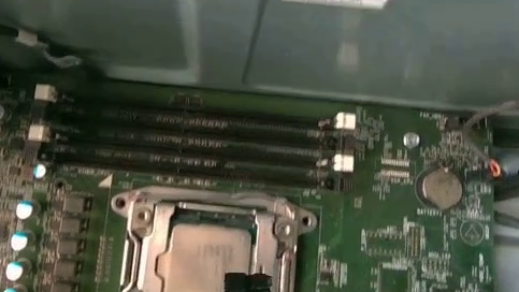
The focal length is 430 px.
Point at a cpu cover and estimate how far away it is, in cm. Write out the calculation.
Position in the image: (139, 246)
Edges: (123, 258), (294, 271)
Apparent size = √((294 - 123)² + (271 - 258)²) = 171 px
Physical size ≈ 8.3 cm
Distance from the camera = focal length · physical size / apparent size = 430 · 8.3 / 171 = 20.9 cm
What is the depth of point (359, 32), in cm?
14.4
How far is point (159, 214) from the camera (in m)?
0.207
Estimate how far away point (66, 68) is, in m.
0.214
